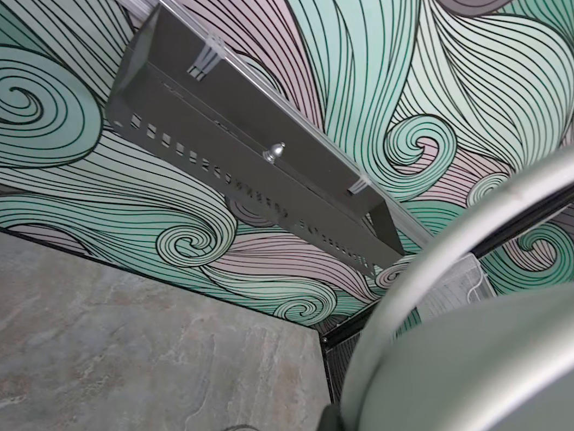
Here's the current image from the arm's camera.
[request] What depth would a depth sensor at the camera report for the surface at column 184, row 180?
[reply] About 59.4 centimetres.
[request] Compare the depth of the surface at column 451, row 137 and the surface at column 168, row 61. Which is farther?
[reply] The surface at column 451, row 137.
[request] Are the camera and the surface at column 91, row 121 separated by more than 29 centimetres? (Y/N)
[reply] Y.
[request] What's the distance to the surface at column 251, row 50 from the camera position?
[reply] About 45.6 centimetres.
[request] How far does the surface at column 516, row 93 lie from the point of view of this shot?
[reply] About 52.2 centimetres.
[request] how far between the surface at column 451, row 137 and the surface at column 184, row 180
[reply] About 43.2 centimetres.
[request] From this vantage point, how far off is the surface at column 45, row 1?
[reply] About 41.3 centimetres.
